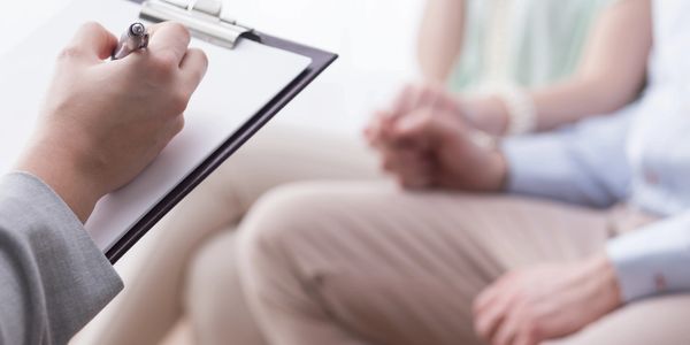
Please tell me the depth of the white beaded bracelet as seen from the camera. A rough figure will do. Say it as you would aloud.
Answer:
Two hundred nineteen centimetres
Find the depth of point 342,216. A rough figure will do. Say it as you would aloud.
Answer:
Two hundred five centimetres
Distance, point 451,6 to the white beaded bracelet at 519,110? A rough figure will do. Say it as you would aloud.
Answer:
Twenty-four centimetres
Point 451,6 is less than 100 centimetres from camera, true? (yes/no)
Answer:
No
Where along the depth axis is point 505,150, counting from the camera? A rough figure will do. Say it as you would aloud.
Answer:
Two hundred fourteen centimetres
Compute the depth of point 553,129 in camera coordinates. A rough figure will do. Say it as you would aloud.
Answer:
Two hundred twenty-one centimetres
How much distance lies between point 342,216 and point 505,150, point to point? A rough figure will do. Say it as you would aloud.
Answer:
Twenty-eight centimetres
